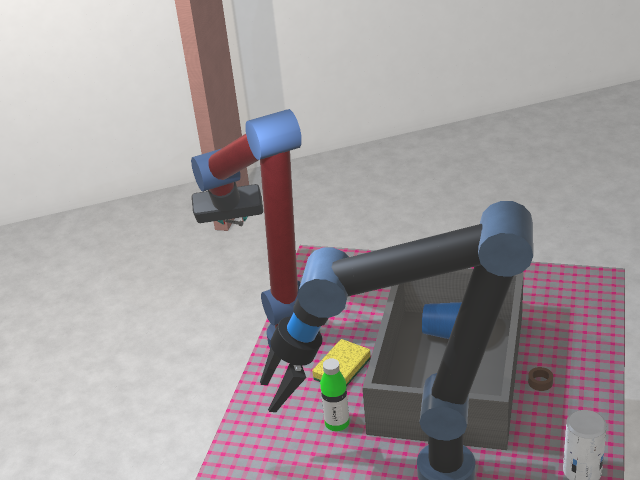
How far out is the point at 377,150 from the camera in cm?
423.9

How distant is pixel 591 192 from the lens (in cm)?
383.9

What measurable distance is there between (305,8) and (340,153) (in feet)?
2.125

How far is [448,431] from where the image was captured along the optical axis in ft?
5.505

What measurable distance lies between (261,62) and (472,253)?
262.2 cm

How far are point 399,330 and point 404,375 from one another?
0.427ft

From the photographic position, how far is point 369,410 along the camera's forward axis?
1.854m

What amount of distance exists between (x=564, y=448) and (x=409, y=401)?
280 mm

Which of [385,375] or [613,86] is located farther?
[613,86]

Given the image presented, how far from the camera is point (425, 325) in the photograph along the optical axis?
2.053 m

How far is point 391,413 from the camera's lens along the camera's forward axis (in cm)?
184.5

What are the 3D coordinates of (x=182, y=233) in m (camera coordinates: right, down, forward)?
(-0.523, -0.025, 3.849)

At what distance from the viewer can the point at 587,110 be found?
436.6cm

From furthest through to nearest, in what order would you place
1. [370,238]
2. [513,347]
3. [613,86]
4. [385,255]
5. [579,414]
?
[613,86]
[370,238]
[513,347]
[579,414]
[385,255]

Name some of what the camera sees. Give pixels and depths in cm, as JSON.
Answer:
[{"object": "can", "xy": [584, 445], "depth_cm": 169.3}, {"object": "bottle", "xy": [334, 396], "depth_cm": 185.6}]

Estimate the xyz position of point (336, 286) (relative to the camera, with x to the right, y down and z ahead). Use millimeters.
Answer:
(26, 72, 1565)

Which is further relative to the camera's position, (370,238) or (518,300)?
(370,238)

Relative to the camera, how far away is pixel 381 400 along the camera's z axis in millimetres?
1832
